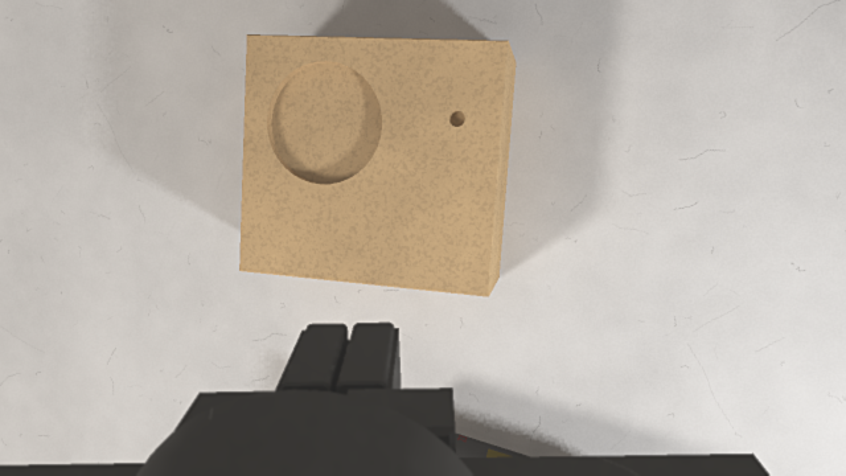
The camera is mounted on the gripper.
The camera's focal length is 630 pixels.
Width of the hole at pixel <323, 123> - 1.9 inches
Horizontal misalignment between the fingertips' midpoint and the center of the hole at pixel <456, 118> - 2.6 inches
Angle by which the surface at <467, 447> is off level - 90°
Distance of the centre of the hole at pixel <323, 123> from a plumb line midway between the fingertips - 3.1 inches
